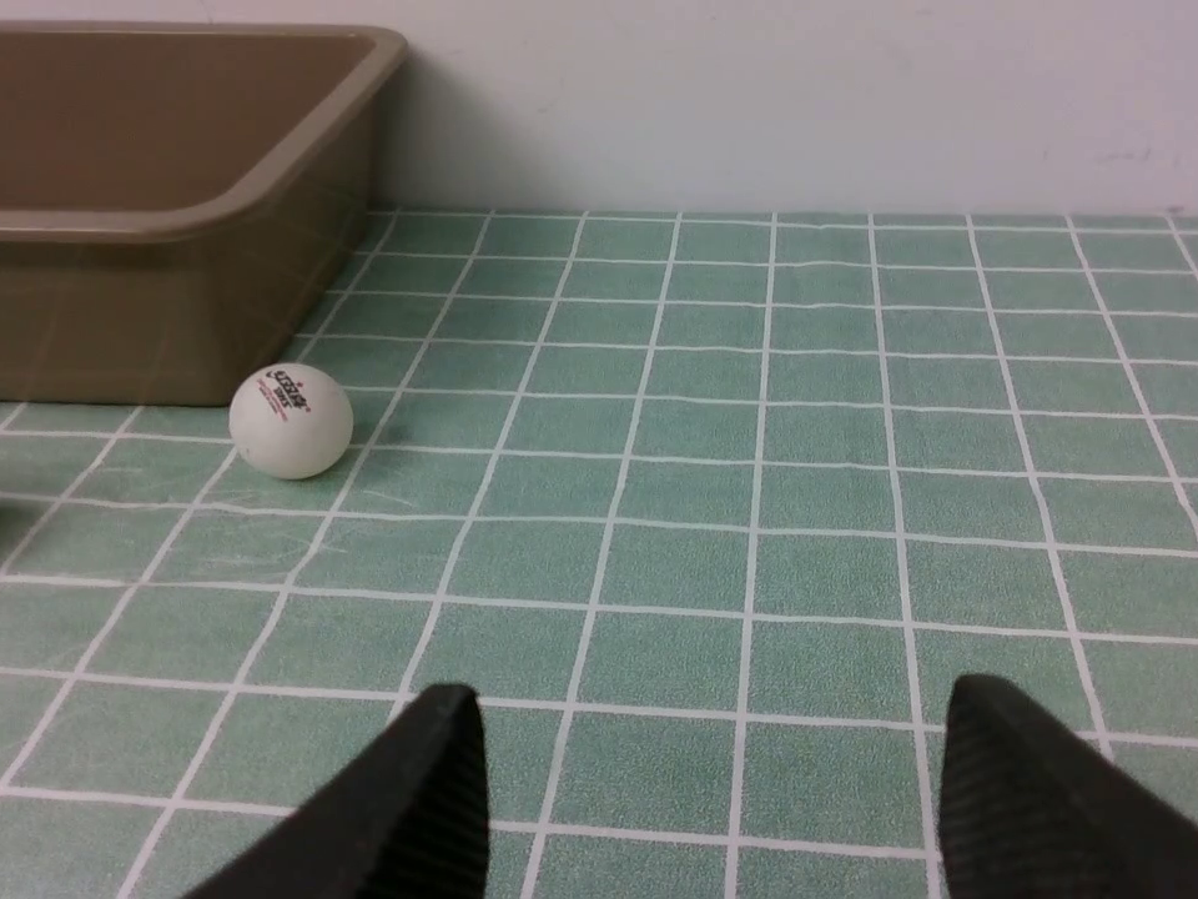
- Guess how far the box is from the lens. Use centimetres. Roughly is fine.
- 36 cm
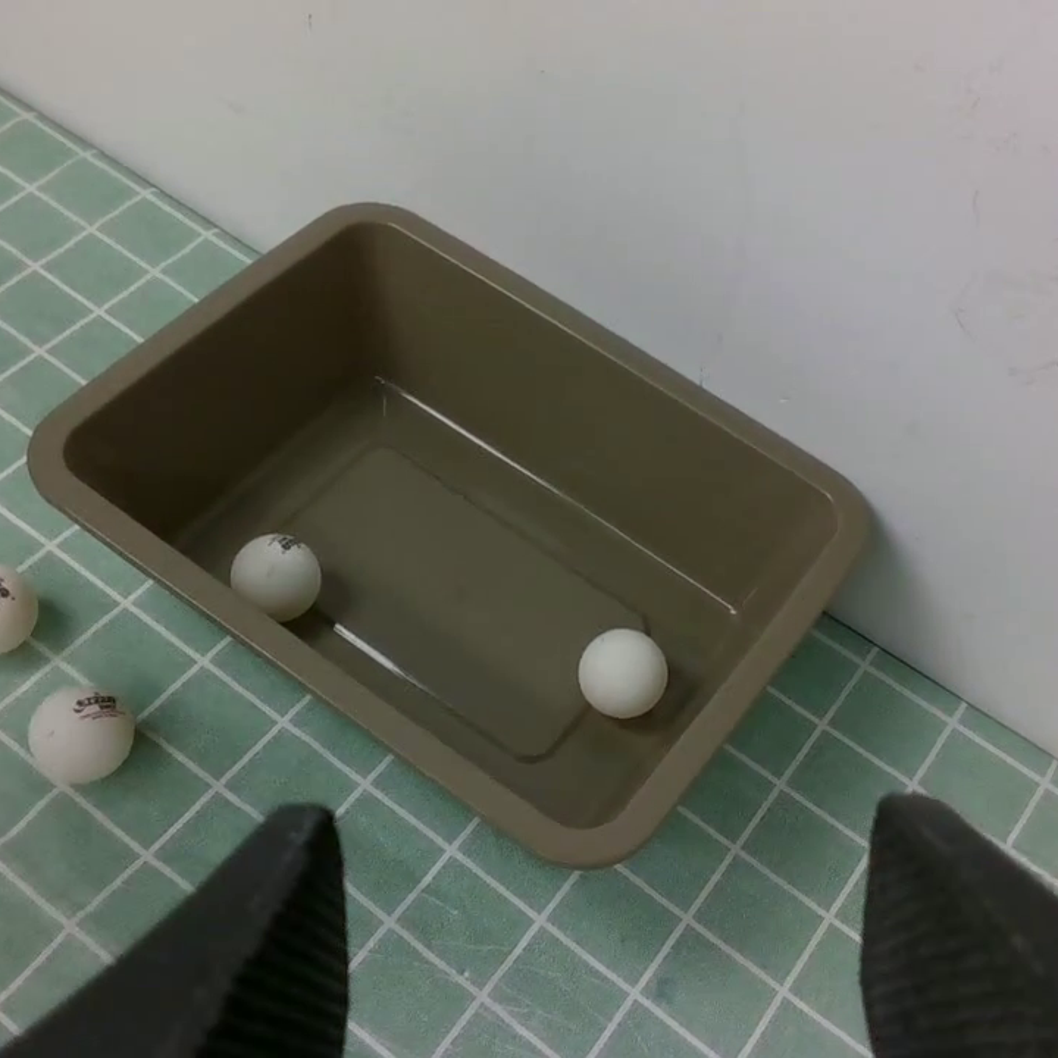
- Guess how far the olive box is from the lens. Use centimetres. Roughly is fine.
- 62 cm
